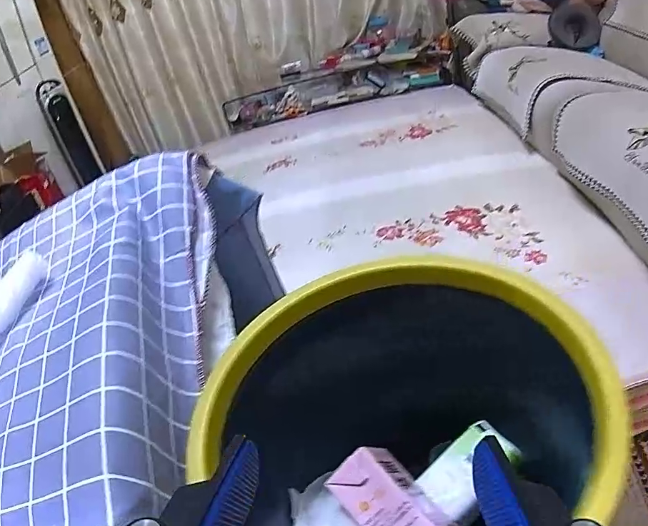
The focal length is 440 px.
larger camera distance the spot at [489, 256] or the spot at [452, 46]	The spot at [452, 46].
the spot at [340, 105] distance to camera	2297 mm.
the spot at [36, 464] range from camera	177 mm.
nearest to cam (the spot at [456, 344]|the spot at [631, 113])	The spot at [456, 344].
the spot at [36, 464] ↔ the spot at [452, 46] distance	2589 mm.
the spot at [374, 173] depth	1511 mm.
